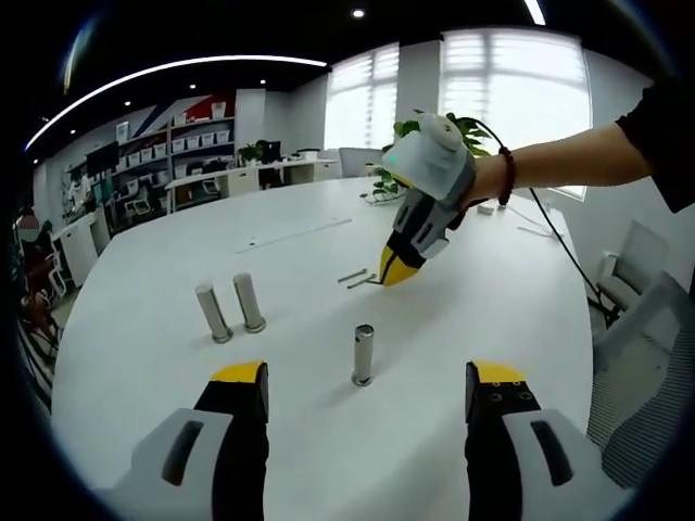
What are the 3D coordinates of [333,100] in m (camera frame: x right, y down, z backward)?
(-0.520, -3.072, -3.517)

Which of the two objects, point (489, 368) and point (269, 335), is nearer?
point (489, 368)

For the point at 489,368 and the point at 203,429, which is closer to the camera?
the point at 203,429

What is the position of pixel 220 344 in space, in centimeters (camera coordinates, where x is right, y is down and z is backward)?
(-15.0, 8.7, -20.2)

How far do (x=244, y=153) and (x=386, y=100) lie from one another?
219.7 cm

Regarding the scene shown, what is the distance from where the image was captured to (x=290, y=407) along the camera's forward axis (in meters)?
0.15

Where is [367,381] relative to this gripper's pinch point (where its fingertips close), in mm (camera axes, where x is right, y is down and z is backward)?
(2, 44, -65)

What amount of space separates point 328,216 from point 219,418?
0.57 meters

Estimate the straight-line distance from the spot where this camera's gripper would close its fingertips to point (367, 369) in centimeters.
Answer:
6.3

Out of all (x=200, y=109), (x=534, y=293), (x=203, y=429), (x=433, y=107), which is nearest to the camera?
(x=203, y=429)

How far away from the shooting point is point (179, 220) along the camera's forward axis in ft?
1.91

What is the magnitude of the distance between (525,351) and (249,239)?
517mm

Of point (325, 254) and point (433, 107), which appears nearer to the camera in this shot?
point (325, 254)

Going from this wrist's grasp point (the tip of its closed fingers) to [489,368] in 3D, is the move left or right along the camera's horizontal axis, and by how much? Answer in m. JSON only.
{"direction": "right", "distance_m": 0.059}

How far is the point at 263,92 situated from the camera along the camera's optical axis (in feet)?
12.89

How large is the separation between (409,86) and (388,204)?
2650mm

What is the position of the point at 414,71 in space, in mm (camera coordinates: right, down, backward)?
(678, -2477, -2127)

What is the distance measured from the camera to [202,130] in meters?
3.37

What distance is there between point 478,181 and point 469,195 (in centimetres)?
1.9

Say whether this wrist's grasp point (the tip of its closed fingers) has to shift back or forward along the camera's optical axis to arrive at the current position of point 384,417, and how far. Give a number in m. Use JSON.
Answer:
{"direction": "forward", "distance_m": 0.037}

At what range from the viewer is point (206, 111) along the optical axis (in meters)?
3.33

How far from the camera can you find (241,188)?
2.46 meters

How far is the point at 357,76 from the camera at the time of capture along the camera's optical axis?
2950 mm

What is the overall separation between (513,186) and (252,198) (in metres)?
0.88

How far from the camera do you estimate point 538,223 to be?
0.76m

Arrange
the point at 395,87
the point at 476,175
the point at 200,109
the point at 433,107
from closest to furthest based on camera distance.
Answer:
the point at 476,175 < the point at 433,107 < the point at 395,87 < the point at 200,109

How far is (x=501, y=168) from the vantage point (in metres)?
0.20
